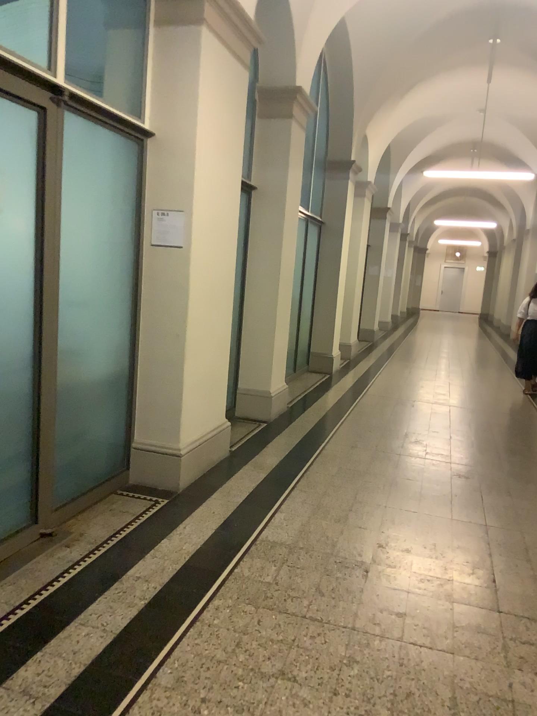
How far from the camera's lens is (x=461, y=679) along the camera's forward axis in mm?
2180

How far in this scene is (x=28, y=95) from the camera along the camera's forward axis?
8.43 ft

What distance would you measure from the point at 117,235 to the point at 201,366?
102 centimetres

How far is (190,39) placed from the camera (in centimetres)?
345

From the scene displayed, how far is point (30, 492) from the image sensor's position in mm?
2885

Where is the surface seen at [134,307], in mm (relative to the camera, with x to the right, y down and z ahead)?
(-843, -269, 3760)

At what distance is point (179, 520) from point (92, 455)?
2.10 ft

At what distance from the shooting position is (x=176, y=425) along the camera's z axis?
12.5ft

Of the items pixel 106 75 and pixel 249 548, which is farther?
pixel 106 75

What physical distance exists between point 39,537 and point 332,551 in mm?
1480

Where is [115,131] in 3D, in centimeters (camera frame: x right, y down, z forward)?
(-85, -122, 331)

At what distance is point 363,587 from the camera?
2.76 metres

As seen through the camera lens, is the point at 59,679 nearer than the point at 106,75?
Yes

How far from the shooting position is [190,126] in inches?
137

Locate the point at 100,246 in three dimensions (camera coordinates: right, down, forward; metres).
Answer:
(-0.93, -0.58, 3.31)

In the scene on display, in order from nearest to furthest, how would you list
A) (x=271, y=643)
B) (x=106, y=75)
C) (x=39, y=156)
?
1. (x=271, y=643)
2. (x=39, y=156)
3. (x=106, y=75)

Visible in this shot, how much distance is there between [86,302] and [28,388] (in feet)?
2.03

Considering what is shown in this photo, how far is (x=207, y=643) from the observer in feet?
7.41

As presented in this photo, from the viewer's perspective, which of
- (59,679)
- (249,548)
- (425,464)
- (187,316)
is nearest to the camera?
(59,679)

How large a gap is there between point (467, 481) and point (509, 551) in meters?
1.08

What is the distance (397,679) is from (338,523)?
1.32 m

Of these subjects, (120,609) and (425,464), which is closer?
(120,609)

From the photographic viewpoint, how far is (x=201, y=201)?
143 inches
